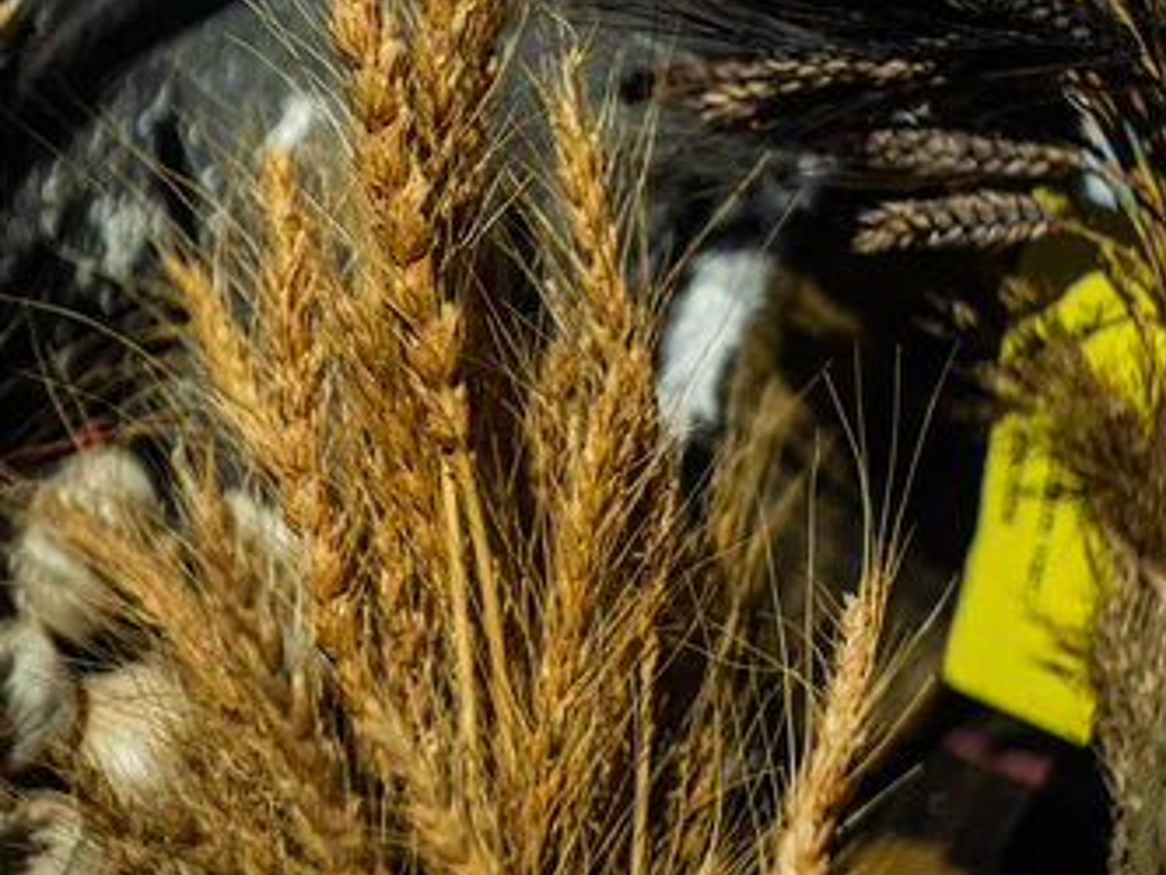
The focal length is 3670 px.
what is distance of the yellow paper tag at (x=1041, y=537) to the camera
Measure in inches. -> 36.8
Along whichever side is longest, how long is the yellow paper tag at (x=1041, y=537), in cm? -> 11.5
